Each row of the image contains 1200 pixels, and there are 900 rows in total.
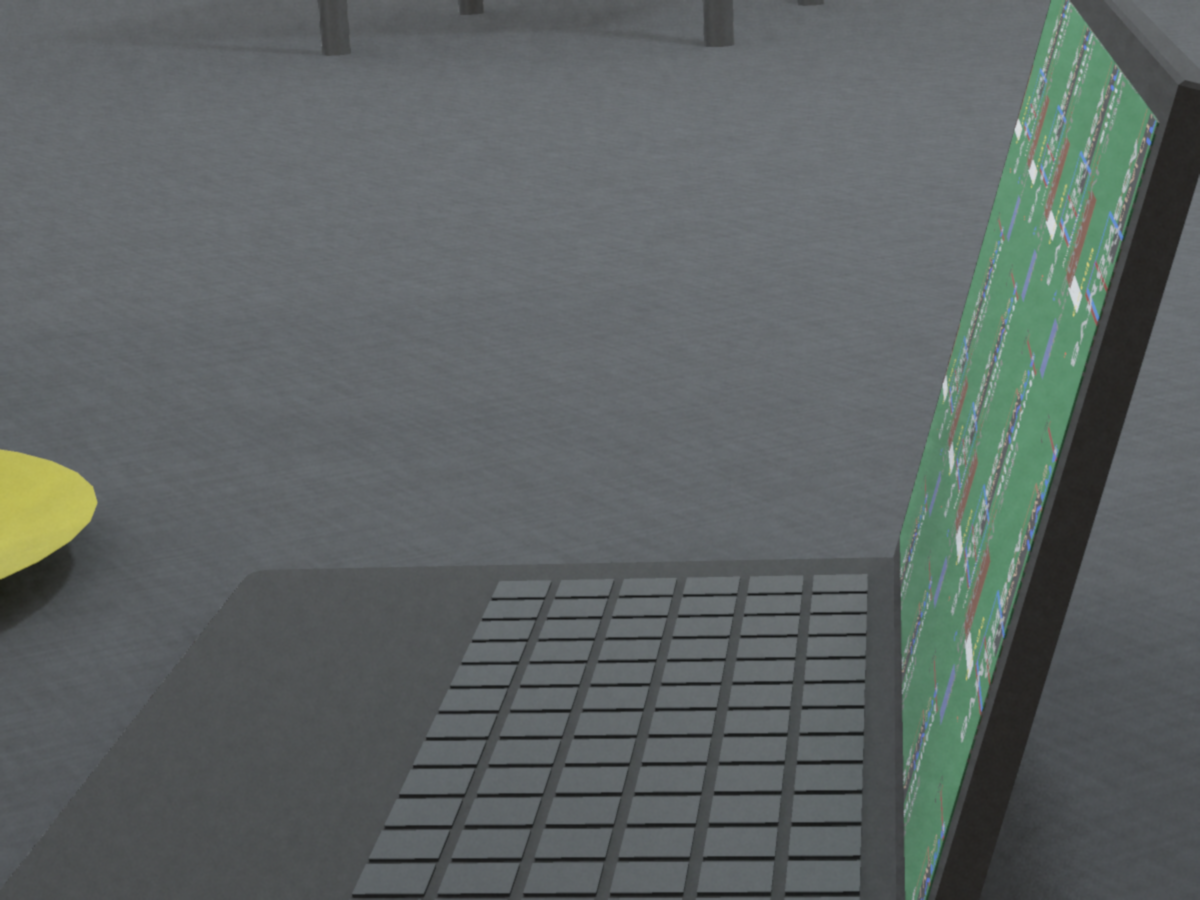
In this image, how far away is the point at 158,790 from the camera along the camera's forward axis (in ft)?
2.097

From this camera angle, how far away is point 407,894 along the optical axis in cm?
57.0

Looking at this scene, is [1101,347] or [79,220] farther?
[79,220]

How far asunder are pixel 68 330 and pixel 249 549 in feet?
1.366

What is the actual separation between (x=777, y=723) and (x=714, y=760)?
27 millimetres

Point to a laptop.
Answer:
[698,664]

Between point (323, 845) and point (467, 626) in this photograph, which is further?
point (467, 626)

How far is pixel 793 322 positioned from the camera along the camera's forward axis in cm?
118.9

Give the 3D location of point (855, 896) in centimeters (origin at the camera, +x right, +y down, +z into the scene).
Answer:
(5.5, 9.6, 55.8)

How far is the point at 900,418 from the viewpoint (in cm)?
100.6

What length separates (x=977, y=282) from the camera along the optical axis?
2.432 ft

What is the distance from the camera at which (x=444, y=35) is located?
2619mm

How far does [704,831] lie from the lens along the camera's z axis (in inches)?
23.48

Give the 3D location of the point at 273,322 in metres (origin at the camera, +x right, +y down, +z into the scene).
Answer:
(-0.158, -0.062, 1.254)

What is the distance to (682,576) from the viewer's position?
0.785m

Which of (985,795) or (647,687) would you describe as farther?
(647,687)

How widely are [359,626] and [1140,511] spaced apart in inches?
10.86

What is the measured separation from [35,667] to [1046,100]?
0.338 metres
